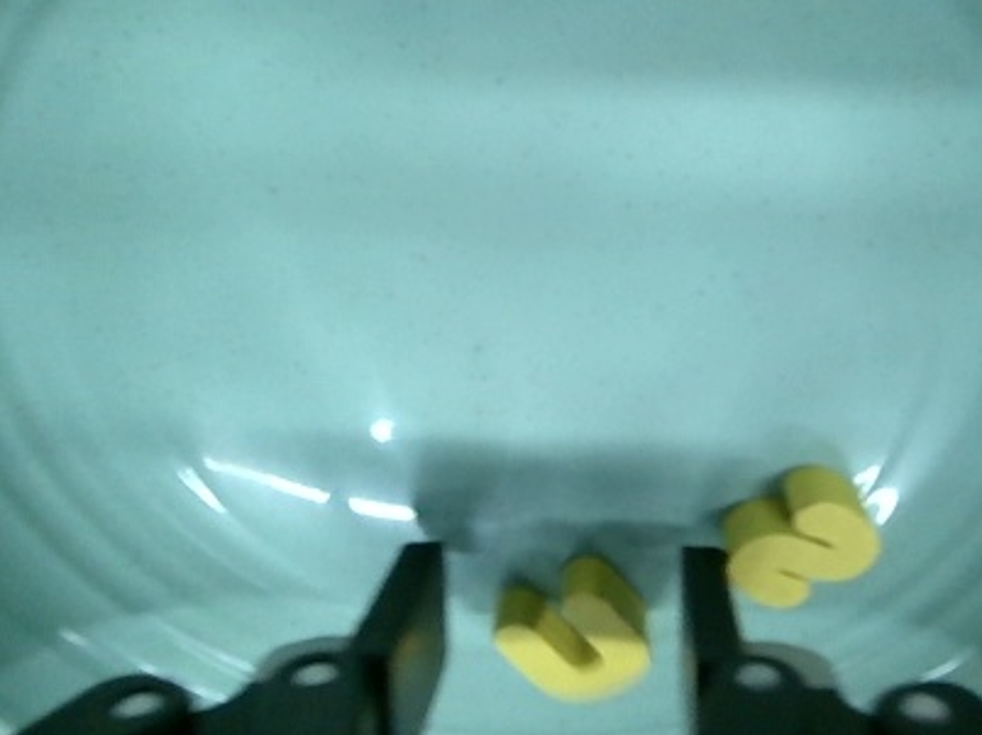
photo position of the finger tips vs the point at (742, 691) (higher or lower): higher
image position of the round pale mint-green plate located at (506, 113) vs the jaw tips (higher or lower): higher
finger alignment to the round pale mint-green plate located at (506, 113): 0.5cm to the left, 8.3cm up
